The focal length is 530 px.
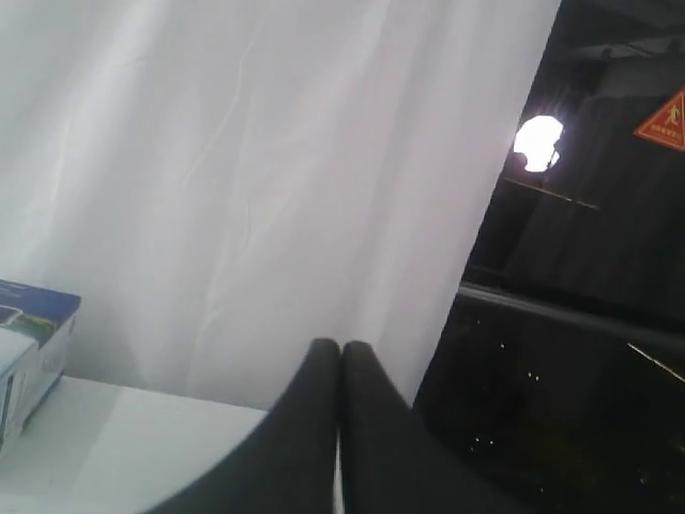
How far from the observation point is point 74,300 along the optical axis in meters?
0.69

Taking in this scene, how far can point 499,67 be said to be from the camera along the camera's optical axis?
0.78m

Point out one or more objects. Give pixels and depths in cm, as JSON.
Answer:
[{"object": "box", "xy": [33, 331], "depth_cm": 59.5}]

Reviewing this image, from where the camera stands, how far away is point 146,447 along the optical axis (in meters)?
0.68

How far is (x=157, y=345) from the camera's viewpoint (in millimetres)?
828

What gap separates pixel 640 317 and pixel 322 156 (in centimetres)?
117.3

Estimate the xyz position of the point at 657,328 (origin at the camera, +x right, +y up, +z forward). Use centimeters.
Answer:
(89.6, -26.3, 150.7)

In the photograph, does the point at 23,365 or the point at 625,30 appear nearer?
the point at 23,365

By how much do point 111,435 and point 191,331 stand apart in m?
0.19

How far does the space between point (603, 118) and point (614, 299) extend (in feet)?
1.65

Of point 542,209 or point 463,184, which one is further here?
point 542,209

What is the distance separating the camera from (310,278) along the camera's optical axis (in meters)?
0.83

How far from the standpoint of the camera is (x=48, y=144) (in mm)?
720

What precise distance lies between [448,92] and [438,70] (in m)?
0.04

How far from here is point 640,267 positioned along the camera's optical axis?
4.744ft

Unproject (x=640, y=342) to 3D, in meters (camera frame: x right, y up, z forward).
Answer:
(0.851, -0.304, 1.513)

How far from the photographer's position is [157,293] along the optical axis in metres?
0.80

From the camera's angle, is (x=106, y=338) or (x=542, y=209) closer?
(x=106, y=338)
